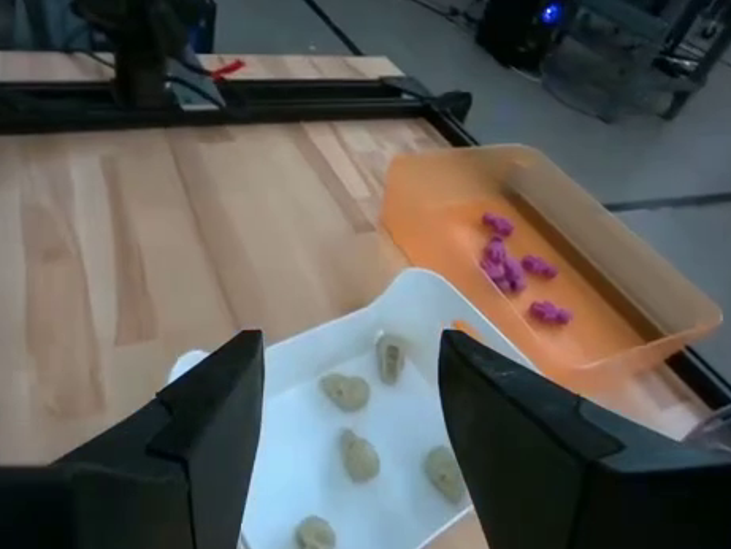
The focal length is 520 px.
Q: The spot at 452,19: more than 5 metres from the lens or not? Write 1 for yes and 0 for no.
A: 0
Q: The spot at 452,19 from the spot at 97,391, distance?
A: 4.253 metres.
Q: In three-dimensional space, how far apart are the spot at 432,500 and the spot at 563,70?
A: 3.889 metres.
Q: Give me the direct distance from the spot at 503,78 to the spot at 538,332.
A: 3.257 metres.
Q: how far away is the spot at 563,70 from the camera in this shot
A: 3.650 metres.
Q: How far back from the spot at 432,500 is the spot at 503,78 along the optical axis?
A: 3.041 metres.
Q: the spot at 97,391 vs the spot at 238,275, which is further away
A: The spot at 238,275.
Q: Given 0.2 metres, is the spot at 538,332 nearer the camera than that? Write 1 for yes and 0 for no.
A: 0
